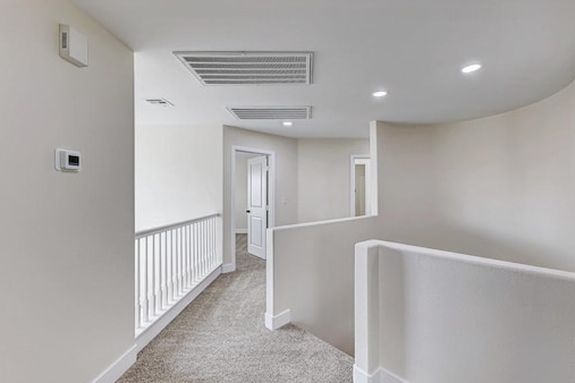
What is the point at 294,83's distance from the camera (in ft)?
8.76

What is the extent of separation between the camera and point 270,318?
2613mm

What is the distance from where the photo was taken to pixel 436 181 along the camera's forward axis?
441 centimetres

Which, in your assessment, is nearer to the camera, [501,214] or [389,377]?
[389,377]

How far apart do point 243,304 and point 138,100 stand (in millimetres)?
2421

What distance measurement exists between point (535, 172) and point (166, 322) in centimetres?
424

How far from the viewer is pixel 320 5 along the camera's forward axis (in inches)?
61.6

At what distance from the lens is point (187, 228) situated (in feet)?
11.5

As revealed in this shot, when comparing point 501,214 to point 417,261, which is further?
point 501,214

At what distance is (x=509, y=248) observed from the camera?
3.69m

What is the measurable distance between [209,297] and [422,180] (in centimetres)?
338

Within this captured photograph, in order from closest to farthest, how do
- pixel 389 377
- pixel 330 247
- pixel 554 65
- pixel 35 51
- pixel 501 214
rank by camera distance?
pixel 35 51
pixel 389 377
pixel 554 65
pixel 330 247
pixel 501 214

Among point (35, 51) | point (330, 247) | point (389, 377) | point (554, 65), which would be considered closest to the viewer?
point (35, 51)

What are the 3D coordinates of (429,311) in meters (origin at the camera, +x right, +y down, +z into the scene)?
(0.76, 0.64, 1.55)

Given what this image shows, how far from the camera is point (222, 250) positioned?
14.5 feet

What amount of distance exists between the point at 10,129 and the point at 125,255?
1013 mm

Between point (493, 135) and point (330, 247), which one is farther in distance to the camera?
point (493, 135)

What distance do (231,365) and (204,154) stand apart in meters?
3.03

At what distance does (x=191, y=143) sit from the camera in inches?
177

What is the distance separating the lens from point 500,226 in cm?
379

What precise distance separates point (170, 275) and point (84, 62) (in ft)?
6.61

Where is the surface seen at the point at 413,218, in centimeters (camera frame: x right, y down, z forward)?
(191, 41, 443)

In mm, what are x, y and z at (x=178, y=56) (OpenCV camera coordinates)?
(-753, -946, 2176)
